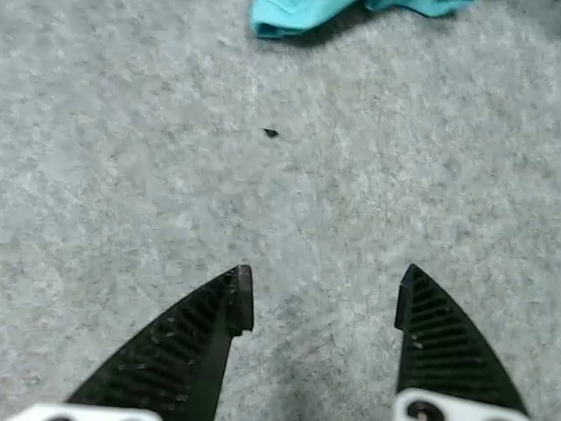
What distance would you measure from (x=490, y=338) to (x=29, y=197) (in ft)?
0.67

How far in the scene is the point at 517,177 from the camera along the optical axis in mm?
208

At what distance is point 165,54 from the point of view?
0.20 metres

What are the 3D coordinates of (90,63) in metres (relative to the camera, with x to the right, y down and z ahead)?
(-0.084, -0.065, 0.192)

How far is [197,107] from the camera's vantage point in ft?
0.64

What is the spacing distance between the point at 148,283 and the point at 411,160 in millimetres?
128

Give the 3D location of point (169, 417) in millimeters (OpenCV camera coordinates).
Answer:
(-20, 37, 78)

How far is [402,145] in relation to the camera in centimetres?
20.4

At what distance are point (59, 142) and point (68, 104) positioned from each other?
17 mm

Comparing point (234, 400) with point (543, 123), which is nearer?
point (234, 400)

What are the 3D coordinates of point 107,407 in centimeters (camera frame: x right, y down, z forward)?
(-3.1, 3.5, 7.7)

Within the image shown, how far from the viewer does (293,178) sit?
19.4 cm

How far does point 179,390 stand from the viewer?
0.276ft

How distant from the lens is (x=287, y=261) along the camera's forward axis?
18.6 cm

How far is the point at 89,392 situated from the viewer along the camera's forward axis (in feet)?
0.26

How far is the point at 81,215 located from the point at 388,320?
136 millimetres

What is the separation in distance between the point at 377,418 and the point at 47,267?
0.15 meters

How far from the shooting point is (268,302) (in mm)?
182

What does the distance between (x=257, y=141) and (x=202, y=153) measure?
0.03m
